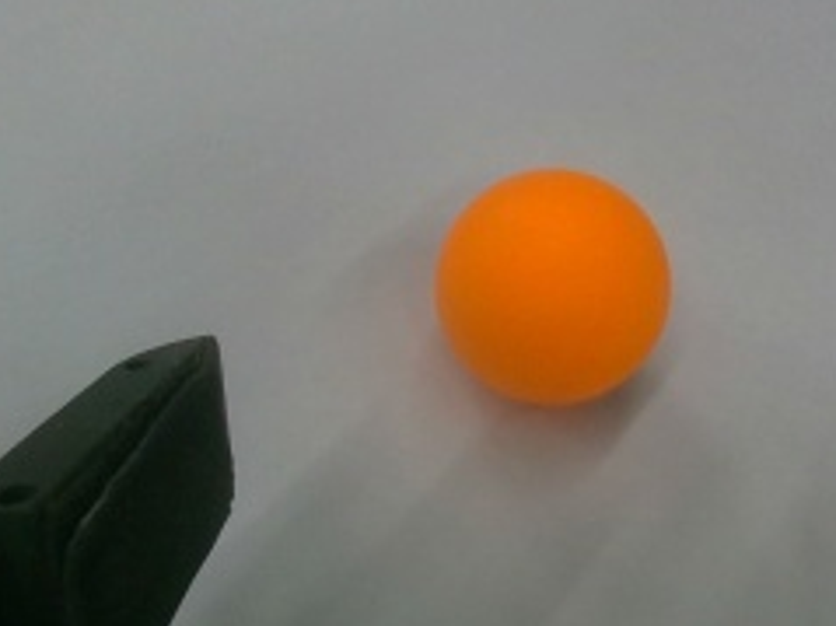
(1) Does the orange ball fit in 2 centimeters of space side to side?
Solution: no
